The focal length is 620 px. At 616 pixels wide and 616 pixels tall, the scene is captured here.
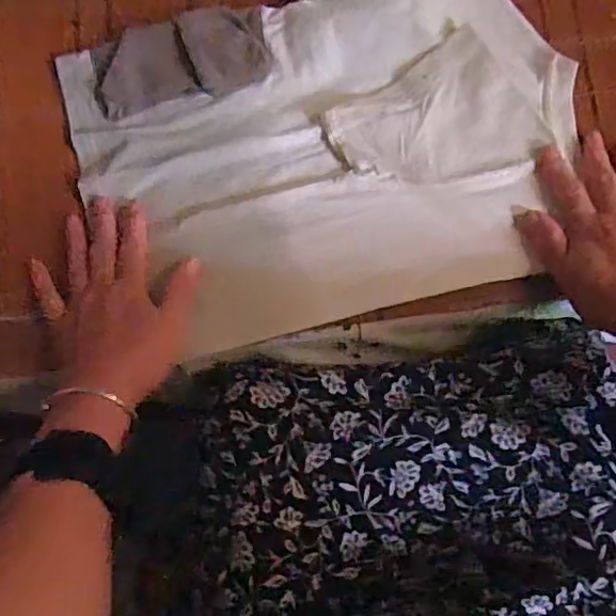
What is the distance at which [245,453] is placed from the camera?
432 millimetres

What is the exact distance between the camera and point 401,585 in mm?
412

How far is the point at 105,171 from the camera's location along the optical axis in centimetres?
53.9

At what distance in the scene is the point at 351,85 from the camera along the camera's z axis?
0.536 metres

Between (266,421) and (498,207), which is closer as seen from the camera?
(266,421)

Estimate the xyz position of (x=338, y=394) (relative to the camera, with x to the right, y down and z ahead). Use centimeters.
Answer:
(2.3, 6.5, 45.2)

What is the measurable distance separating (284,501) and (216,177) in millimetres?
270

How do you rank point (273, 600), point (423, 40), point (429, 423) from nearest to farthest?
point (273, 600), point (429, 423), point (423, 40)

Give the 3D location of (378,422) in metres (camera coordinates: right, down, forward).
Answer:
(0.050, 0.082, 0.434)

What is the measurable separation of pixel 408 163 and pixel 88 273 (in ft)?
0.886

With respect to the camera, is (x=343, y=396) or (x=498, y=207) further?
(x=498, y=207)

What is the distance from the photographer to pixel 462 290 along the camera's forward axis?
18.90 inches

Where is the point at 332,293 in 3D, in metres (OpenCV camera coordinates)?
(0.020, -0.010, 0.489)

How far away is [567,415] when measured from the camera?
1.414ft

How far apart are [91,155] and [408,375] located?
32.1 cm

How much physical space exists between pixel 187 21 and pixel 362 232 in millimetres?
237

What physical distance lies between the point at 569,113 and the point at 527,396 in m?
0.249

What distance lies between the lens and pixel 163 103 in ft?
1.795

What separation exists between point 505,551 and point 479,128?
1.098ft

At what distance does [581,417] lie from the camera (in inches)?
16.93

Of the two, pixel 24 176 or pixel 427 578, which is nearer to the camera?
pixel 427 578

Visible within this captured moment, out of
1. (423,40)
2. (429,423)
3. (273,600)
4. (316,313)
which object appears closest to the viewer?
(273,600)

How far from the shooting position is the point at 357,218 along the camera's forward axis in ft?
1.646
